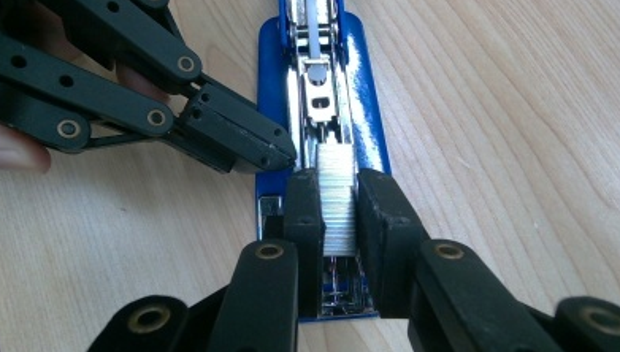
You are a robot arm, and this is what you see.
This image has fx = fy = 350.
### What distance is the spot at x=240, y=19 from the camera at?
0.171 meters

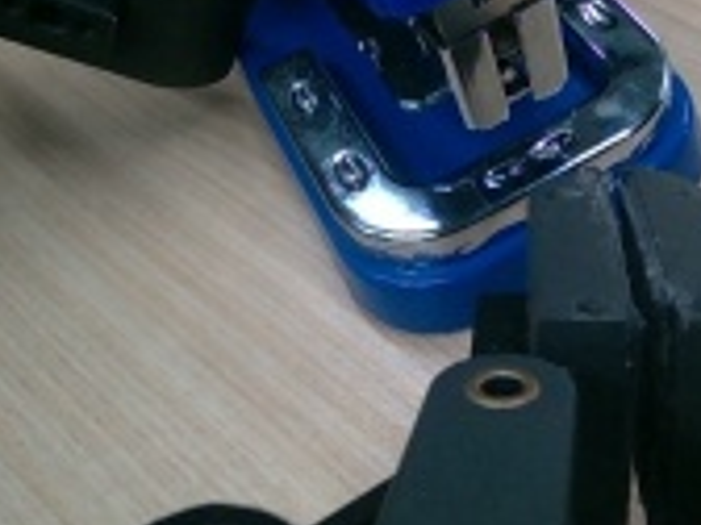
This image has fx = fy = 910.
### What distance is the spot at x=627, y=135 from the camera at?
0.119 meters

